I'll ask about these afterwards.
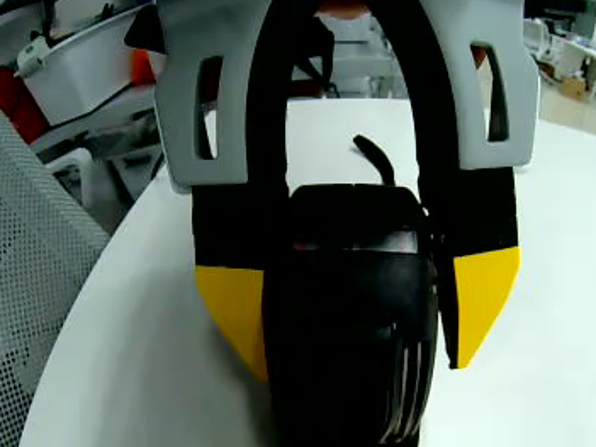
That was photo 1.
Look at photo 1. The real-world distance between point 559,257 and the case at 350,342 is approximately 19.1 cm.
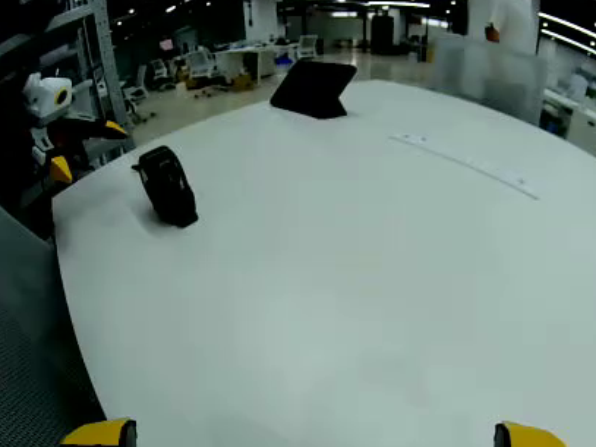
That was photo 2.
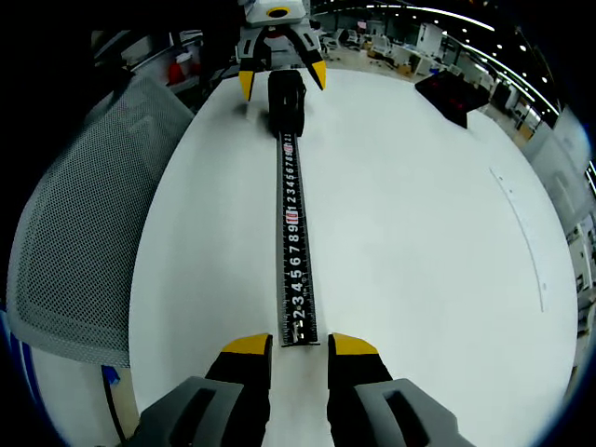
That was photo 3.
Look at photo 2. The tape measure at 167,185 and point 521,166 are 54.9 cm apart.
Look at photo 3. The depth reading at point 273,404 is 10.7 cm.
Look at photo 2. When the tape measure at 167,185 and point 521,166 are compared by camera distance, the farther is point 521,166.
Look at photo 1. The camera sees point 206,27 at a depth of 9.0 cm.
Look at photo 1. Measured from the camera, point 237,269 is 10.4 cm away.
